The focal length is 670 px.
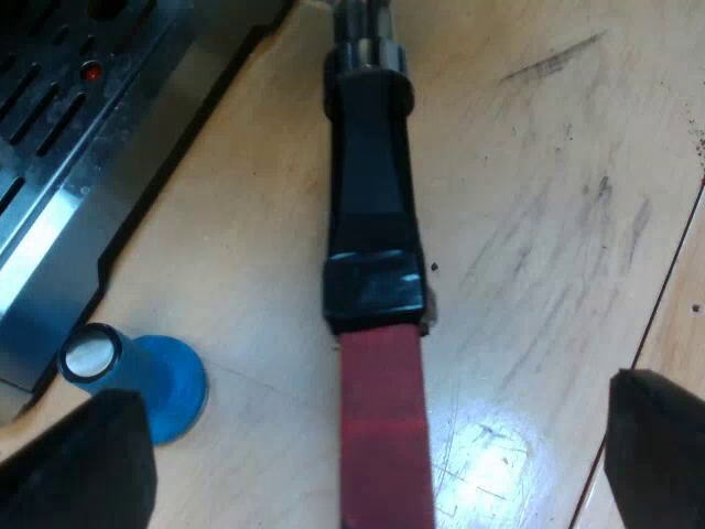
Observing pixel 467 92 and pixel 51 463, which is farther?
pixel 467 92

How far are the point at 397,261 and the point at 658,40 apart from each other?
29.6 centimetres

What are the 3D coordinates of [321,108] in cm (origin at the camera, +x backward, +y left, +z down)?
(-37.0, 2.2, -9.6)

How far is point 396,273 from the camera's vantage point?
5.75 inches

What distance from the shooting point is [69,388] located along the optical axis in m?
0.32

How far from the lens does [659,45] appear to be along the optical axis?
365 mm

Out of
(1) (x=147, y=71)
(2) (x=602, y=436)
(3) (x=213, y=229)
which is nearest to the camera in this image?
(2) (x=602, y=436)

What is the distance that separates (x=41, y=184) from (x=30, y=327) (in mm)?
63

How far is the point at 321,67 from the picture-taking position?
38.0cm

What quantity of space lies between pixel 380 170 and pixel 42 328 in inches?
8.06

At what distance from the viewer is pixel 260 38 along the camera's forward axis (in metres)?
0.39

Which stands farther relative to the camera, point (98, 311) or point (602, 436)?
point (98, 311)

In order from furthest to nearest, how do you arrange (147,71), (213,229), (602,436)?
1. (213,229)
2. (147,71)
3. (602,436)

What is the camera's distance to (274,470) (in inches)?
11.75

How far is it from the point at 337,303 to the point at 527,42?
28.5 centimetres

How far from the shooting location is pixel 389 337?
141 millimetres

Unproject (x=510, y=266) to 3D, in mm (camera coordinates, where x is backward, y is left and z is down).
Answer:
(-325, -73, -8)

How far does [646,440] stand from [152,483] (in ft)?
0.28

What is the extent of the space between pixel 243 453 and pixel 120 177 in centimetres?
13.9

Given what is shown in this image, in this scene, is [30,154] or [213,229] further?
[213,229]

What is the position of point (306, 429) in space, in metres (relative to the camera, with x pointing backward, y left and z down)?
(-0.304, 0.025, 0.067)

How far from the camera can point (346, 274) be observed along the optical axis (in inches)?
5.79

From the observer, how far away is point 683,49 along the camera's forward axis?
14.30 inches
